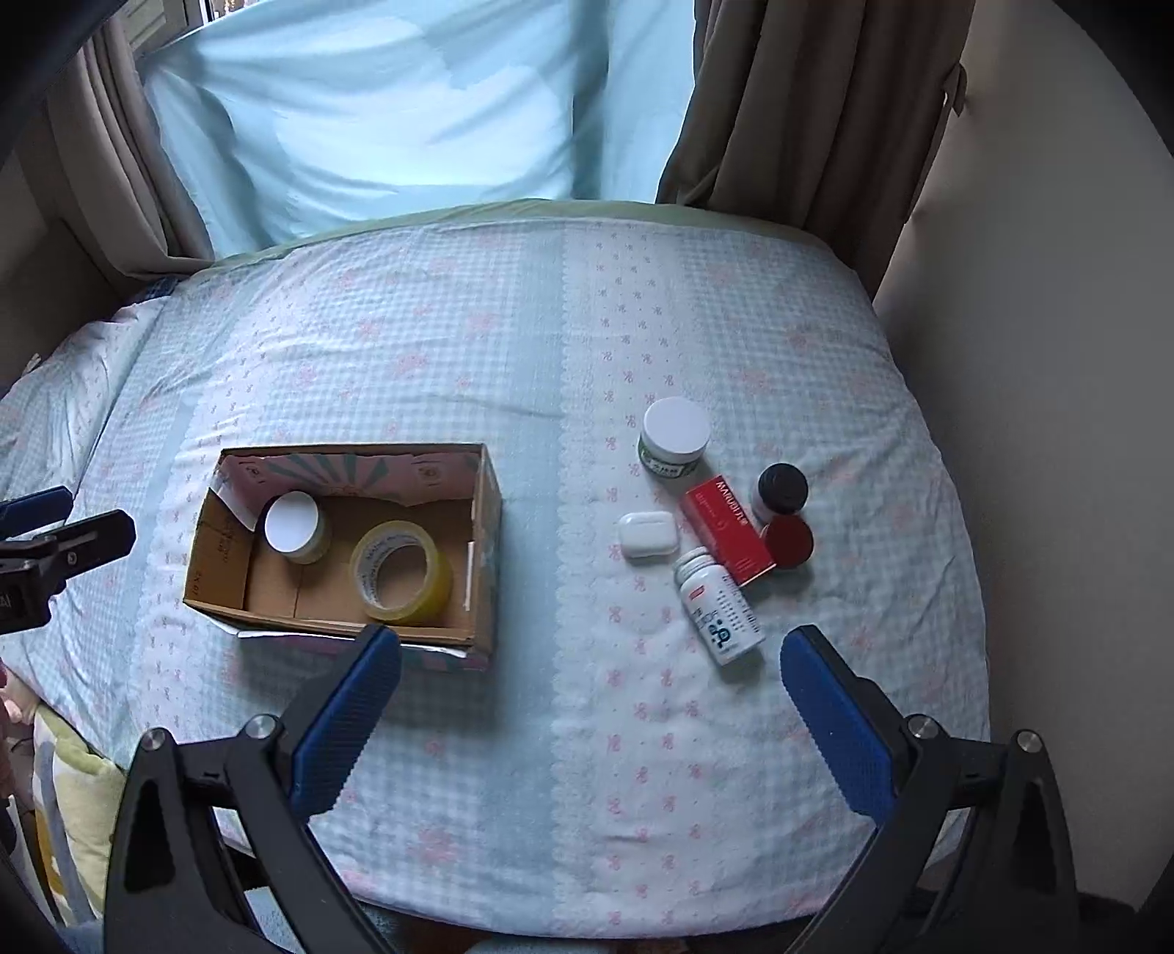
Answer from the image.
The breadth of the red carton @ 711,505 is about 5cm.
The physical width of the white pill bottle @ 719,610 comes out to 5cm.
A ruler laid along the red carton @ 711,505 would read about 10cm.
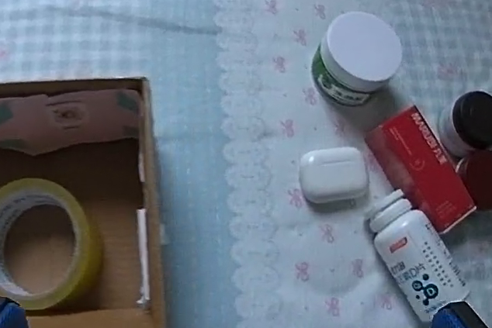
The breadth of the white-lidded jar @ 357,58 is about 6cm.
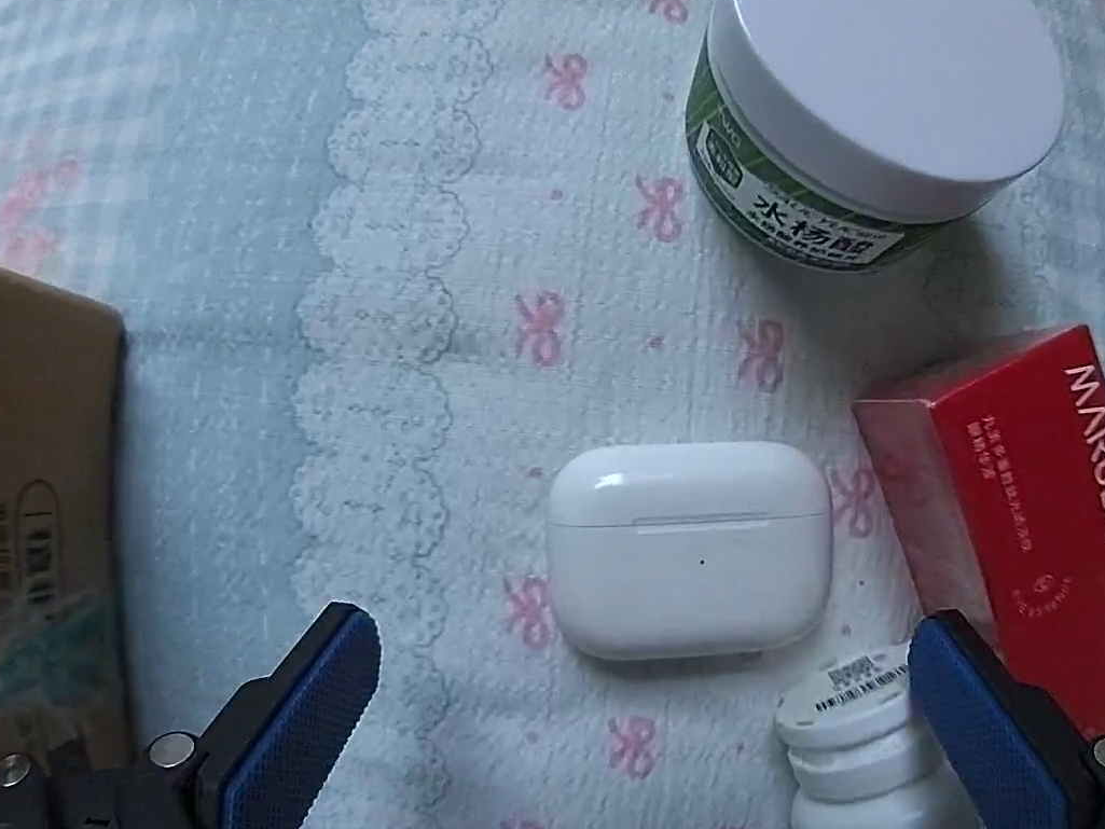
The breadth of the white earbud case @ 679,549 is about 6cm.
